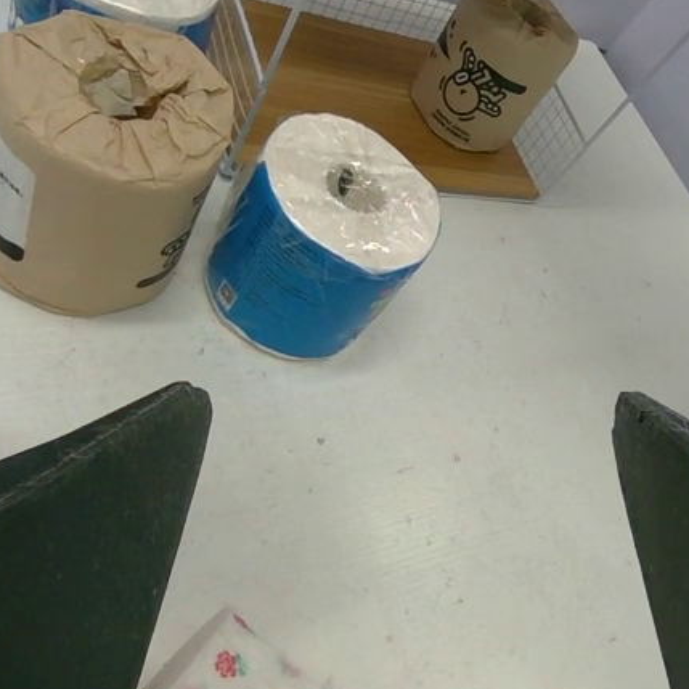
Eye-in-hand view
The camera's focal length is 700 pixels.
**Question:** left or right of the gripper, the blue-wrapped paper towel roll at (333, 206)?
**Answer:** left

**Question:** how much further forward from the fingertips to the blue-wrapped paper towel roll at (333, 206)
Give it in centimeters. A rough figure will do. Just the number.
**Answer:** 20

